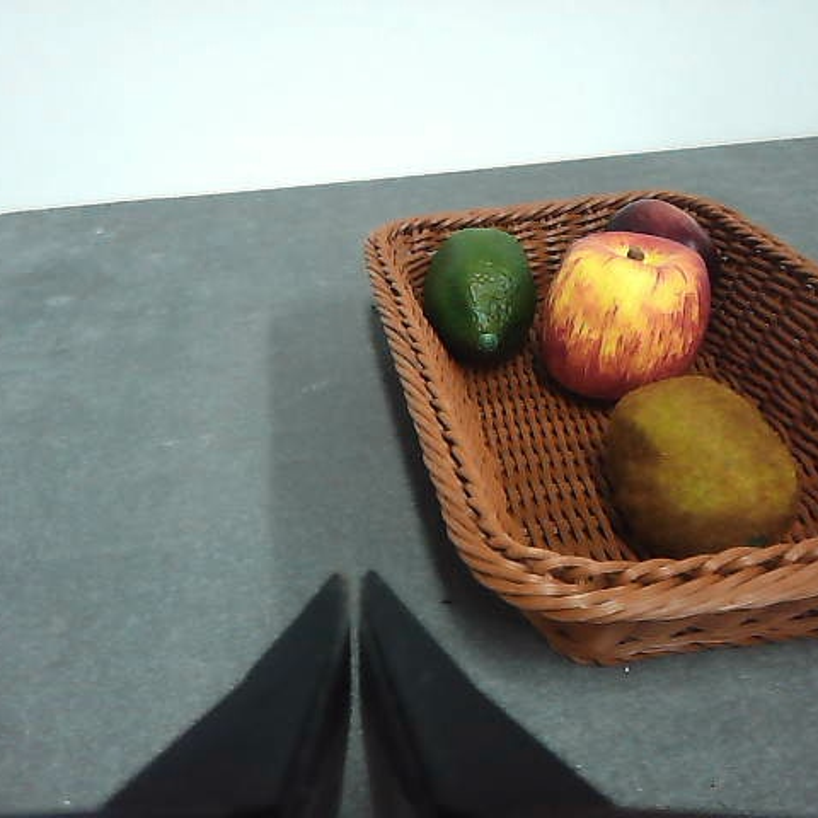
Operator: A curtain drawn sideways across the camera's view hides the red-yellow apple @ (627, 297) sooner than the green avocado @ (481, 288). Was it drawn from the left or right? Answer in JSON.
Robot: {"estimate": "right"}
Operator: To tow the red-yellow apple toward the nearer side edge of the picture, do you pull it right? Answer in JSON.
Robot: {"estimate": "yes"}
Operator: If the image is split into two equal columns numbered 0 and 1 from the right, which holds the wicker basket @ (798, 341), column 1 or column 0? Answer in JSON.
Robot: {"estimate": "column 0"}
